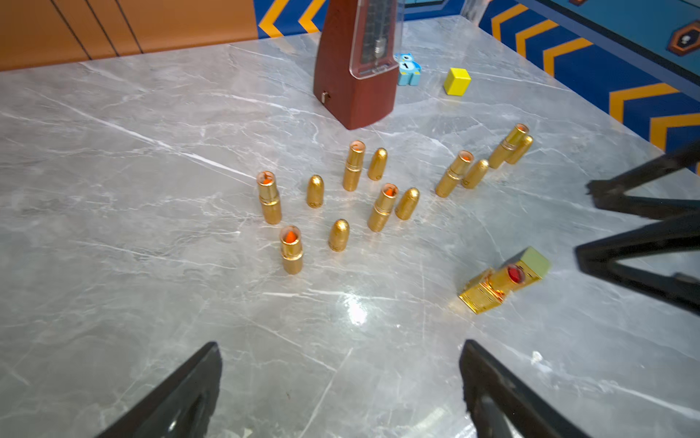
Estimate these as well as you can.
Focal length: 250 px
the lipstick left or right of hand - right
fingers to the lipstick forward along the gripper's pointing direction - 0.097 m
